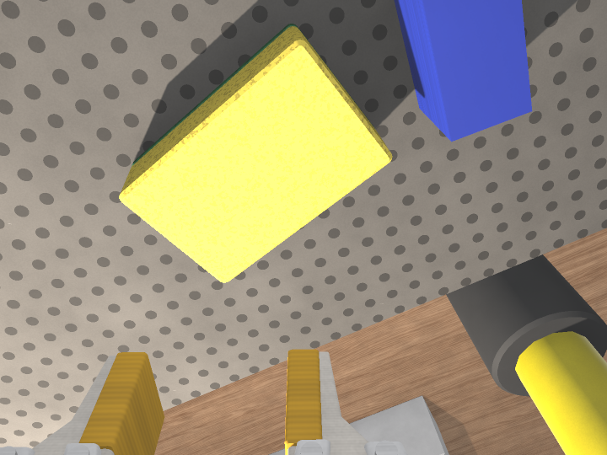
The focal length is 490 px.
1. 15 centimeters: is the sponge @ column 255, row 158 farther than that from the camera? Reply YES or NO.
YES
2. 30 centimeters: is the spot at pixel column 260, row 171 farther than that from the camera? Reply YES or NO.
NO
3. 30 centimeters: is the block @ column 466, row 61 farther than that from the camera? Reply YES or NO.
NO
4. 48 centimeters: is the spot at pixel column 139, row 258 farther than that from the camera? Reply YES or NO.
NO
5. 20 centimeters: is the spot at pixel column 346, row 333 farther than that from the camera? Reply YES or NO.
YES
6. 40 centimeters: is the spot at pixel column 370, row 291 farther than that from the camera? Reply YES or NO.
NO
